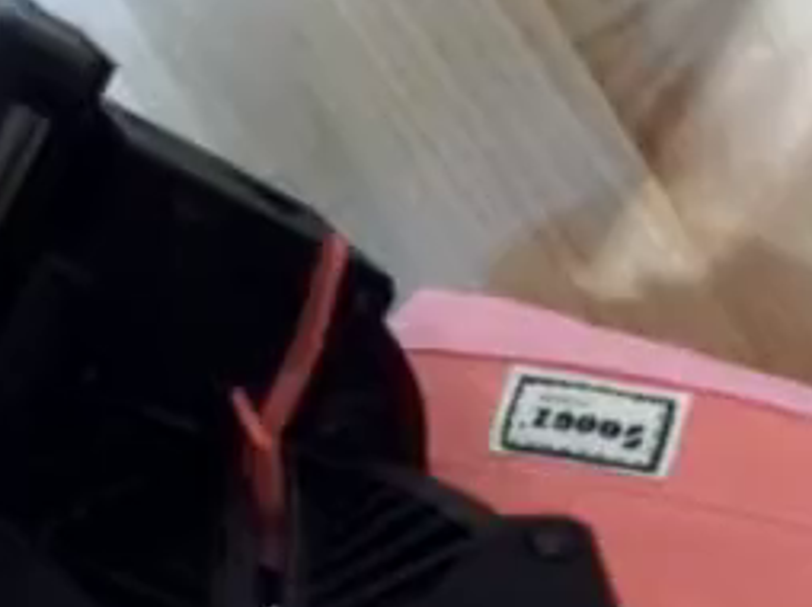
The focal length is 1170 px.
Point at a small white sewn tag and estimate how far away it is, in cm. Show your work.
Position in the image: (593, 420)
Edge pixels: (500, 406), (680, 435)
Apparent size = √((680 − 500)² + (435 − 406)²) = 182 px
Physical size ≈ 3.5 cm
Depth = focal length × physical size / apparent size = 1170 × 3.5 / 182 = 22.5 cm
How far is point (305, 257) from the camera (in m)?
0.184
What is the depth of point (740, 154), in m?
0.247
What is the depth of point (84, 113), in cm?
16.0
